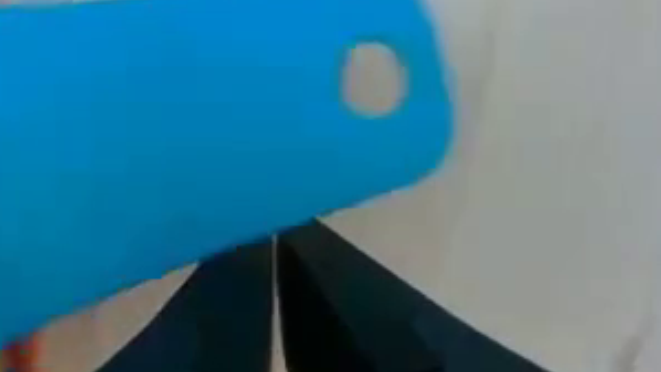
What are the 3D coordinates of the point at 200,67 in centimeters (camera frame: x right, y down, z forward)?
(-1.8, -1.6, 9.5)

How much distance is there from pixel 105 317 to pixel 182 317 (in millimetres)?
94

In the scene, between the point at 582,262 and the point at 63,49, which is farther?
the point at 582,262

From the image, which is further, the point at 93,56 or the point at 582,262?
the point at 582,262

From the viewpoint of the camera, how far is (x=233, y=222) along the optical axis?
9.7 centimetres

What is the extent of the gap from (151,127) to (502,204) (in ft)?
0.302

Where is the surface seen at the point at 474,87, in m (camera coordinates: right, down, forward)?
(0.029, -0.021, 0.157)

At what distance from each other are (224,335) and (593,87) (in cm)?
11.8

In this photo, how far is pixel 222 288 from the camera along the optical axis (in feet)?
0.257

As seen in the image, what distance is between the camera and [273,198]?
100 millimetres

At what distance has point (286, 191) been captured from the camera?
0.333 feet

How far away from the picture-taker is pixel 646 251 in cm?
16.6

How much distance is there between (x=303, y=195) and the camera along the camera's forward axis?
0.103m

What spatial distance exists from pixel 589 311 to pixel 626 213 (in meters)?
0.022

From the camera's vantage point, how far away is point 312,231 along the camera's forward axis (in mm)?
99

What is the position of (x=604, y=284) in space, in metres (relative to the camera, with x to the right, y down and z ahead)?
(0.056, 0.020, 0.166)

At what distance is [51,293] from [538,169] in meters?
0.109

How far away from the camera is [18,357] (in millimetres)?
155

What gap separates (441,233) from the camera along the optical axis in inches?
6.32

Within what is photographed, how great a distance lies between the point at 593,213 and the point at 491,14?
0.047 m

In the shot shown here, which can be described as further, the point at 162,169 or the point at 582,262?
the point at 582,262
